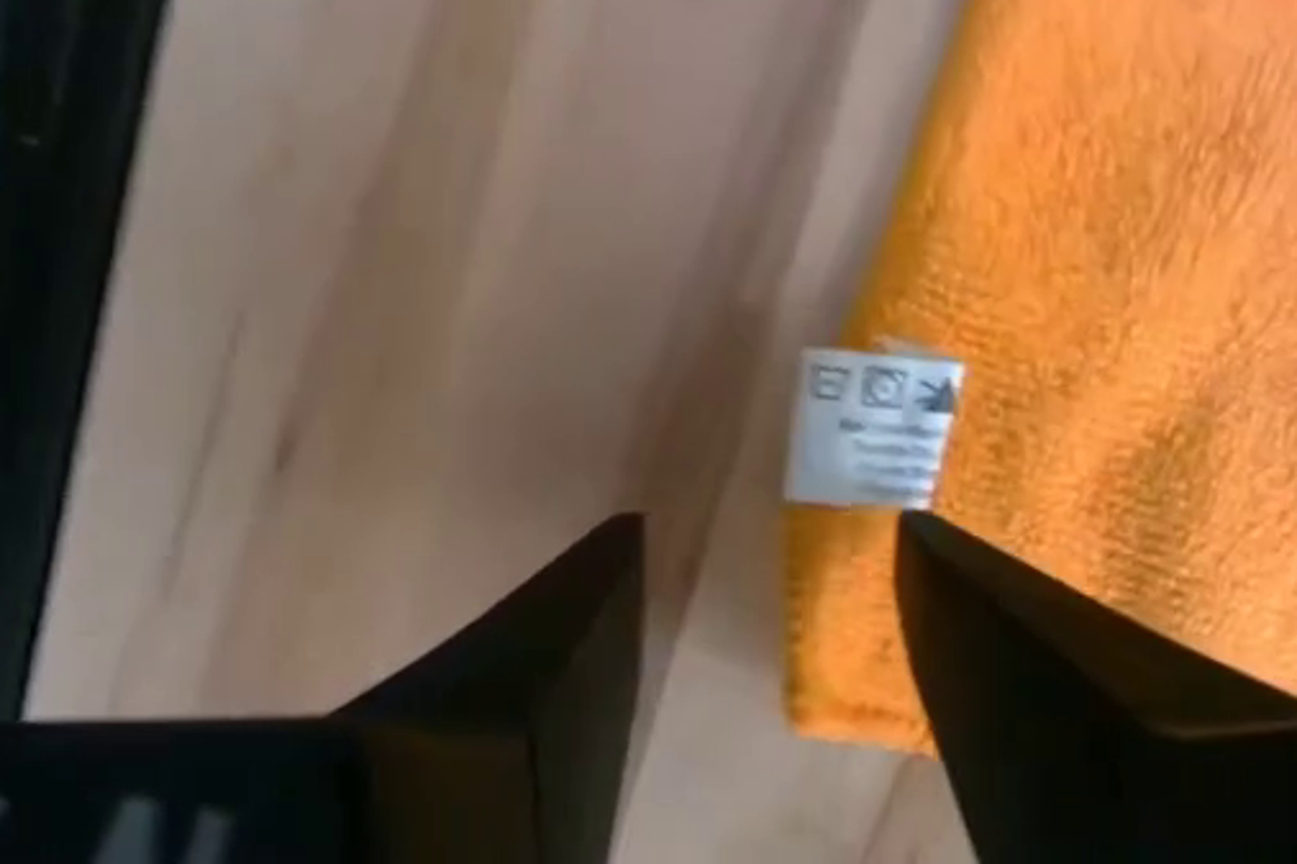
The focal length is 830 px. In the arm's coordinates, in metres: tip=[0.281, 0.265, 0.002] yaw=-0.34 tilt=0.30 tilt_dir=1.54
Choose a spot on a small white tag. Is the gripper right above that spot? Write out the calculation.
Small white tag: pixel (877, 401)
Where the gripper would land: (781, 534)
Gap right in the picture: about 0.012 m
Gap up in the picture: about 0.019 m
Picture right, in the arm's axes = (cos(yaw), sin(yaw)) = (cos(-0.34), sin(-0.34)) = (0.943, -0.333)
Picture up, in the arm's axes = (-sin(yaw), cos(yaw)) = (0.333, 0.943)
Move = gap right * picture right + gap up * picture up = 0.012 * (0.943, -0.333) + 0.019 * (0.333, 0.943) = (0.018, 0.014) m
Goal = tip + move = (0.281, 0.265) + (0.018, 0.014) = (0.299, 0.279) m
Length of the move = sqrt(0.018^2 + 0.014^2) = 0.023 m
Lined up (within 0.02 m)? 0.023 >= 0.02, so no
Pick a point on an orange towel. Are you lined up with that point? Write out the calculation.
Orange towel: pixel (1195, 247)
Where the gripper would land: (781, 534)
Gap right in the picture: about 0.055 m
Gap up in the picture: about 0.040 m
Picture right, in the arm's axes = (cos(yaw), sin(yaw)) = (cos(-0.34), sin(-0.34)) = (0.943, -0.333)
Picture up, in the arm's axes = (-sin(yaw), cos(yaw)) = (0.333, 0.943)
Move = gap right * picture right + gap up * picture up = 0.055 * (0.943, -0.333) + 0.040 * (0.333, 0.943) = (0.065, 0.019) m
Goal = tip + move = (0.281, 0.265) + (0.065, 0.019) = (0.346, 0.284) m
Length of the move = sqrt(0.065^2 + 0.019^2) = 0.068 m
Lined up (within 0.02 m)? 0.068 >= 0.02, so no
